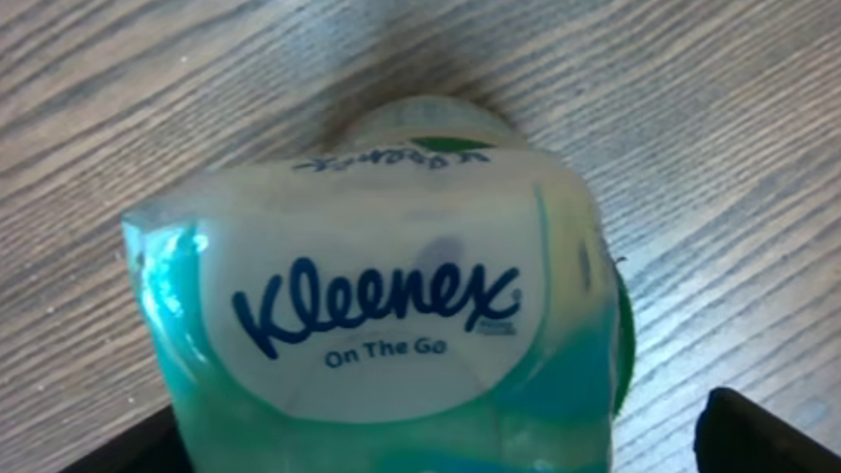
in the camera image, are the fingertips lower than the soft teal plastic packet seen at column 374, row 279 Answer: yes
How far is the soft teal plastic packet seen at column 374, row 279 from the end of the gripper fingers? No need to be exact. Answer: 4 cm
